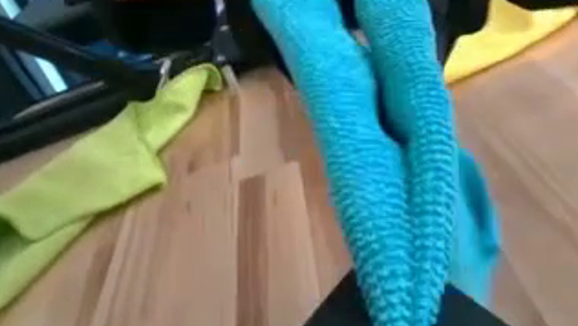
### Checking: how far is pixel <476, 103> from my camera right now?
about 389 millimetres

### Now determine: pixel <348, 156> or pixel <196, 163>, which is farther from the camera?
pixel <196, 163>

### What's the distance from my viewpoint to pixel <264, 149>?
about 444 millimetres

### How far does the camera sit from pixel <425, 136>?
about 102 millimetres

